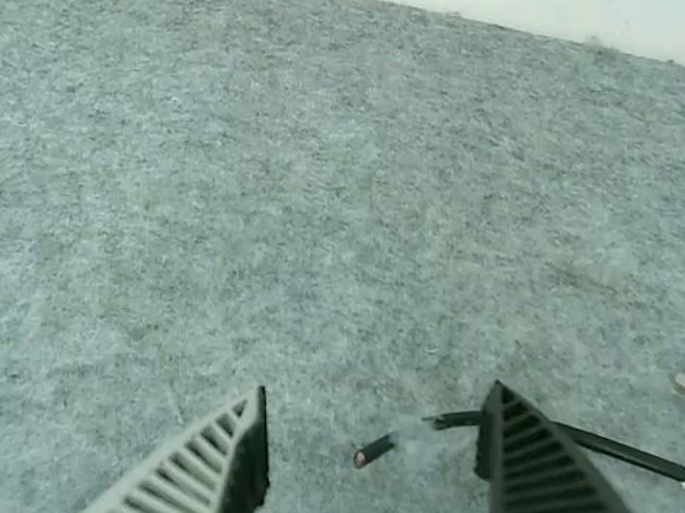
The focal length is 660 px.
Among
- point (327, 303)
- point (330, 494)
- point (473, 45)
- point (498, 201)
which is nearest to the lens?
point (330, 494)

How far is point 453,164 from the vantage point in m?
0.30

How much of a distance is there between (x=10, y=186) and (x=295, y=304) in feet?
0.39

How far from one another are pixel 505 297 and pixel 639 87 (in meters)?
0.18

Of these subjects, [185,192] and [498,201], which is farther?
[498,201]

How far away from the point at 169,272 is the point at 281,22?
170 mm

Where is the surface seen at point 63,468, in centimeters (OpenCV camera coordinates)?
(-8.1, 6.2, 18.8)

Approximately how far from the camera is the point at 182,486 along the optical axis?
0.309 feet

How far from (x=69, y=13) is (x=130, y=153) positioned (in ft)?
0.34

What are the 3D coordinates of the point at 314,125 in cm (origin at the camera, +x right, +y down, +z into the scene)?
(-1.3, -5.9, 30.0)

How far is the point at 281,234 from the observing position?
0.841 ft

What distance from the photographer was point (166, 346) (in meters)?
0.22

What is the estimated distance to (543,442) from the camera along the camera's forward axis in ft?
0.35

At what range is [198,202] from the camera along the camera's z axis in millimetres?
260

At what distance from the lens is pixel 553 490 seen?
0.10 metres

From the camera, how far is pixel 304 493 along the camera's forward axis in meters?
0.19

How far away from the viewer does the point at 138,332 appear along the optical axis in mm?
220

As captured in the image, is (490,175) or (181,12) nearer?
(490,175)

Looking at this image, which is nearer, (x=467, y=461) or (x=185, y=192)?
(x=467, y=461)

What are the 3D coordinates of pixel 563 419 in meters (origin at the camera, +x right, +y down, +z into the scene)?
(0.076, 0.056, 0.223)

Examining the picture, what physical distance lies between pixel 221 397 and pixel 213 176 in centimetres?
10.0

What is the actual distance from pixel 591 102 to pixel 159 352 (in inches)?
9.94

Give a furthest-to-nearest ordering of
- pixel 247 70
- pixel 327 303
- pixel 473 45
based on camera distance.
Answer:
pixel 473 45 → pixel 247 70 → pixel 327 303
